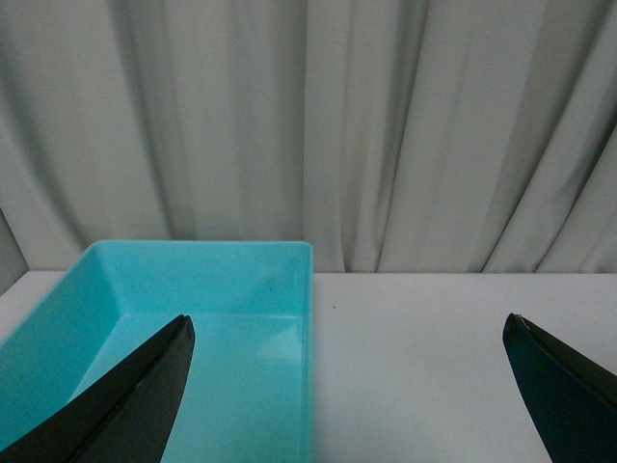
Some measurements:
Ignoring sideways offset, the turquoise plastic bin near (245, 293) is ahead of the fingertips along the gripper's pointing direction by 28 cm.
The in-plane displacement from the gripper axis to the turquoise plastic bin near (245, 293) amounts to 8 cm to the left and 21 cm down.
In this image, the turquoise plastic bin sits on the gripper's left.
